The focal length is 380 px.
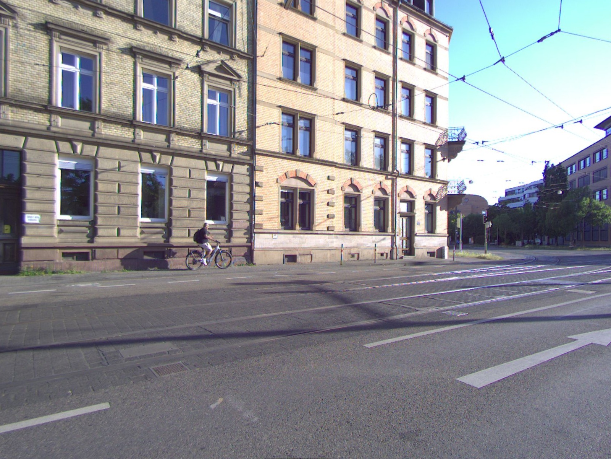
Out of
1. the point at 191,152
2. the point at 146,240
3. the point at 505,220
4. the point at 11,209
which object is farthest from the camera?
the point at 505,220

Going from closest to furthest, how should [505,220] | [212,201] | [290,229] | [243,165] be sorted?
[243,165], [290,229], [212,201], [505,220]

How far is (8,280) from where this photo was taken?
9766 millimetres

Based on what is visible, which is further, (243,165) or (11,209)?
(243,165)

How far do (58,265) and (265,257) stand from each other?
8.02 metres

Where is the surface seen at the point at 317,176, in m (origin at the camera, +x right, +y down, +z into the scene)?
(0.63, -2.62, 19.26)

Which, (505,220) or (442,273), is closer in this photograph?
(442,273)

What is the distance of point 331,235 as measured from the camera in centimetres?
1996

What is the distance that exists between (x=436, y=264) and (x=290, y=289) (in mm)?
10397

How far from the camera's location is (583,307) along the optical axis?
7198mm

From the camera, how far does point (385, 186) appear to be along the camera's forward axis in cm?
2253

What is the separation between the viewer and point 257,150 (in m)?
17.1

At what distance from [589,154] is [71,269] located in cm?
8811

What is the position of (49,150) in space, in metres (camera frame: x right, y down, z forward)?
(-8.53, -2.53, 12.44)

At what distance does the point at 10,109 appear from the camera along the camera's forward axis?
11.9 meters

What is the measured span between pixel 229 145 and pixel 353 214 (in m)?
8.22

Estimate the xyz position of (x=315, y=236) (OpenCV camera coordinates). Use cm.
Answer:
(51, 32, 1914)

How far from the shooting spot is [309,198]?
62.5 feet

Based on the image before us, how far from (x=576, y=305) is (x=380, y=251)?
1467cm

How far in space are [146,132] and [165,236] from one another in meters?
3.89

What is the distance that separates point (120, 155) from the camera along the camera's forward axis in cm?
1377

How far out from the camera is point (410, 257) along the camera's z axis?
70.3ft
